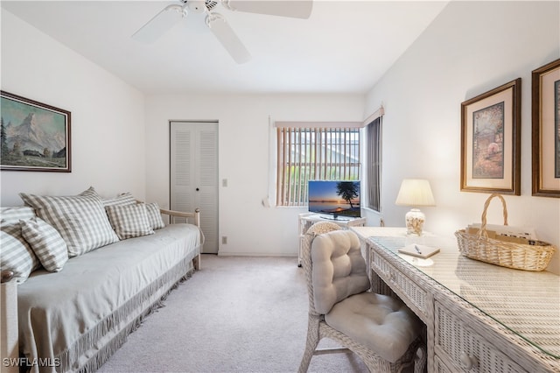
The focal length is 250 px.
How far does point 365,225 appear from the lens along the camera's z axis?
357 centimetres

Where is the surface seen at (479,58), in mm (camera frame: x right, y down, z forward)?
(1229, -788, 1536)

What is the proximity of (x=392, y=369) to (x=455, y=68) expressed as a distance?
191 cm

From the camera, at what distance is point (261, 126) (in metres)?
3.85

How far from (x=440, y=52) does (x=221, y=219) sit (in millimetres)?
3283

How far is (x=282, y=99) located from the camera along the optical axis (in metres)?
3.84

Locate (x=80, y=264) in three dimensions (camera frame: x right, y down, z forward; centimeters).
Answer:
(-138, 54, 173)

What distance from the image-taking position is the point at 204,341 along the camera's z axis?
1834mm

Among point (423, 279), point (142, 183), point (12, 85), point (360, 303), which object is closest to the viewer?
point (423, 279)

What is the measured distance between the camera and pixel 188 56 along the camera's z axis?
2.63m

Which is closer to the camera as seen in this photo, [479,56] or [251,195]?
[479,56]

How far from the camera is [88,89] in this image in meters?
2.79

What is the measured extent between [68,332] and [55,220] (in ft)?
3.36

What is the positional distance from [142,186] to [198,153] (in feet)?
3.24

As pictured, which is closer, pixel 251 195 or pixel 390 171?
pixel 390 171

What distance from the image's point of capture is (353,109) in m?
3.83

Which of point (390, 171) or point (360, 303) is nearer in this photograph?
point (360, 303)

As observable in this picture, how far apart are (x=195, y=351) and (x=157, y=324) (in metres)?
0.53

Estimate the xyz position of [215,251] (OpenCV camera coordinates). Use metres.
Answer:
(-1.02, 1.04, 3.97)

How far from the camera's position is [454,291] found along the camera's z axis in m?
0.92

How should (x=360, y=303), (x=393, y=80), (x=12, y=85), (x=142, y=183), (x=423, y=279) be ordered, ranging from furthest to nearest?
(x=142, y=183), (x=393, y=80), (x=12, y=85), (x=360, y=303), (x=423, y=279)

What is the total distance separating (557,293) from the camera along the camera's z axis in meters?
0.89

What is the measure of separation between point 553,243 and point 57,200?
3.19 m
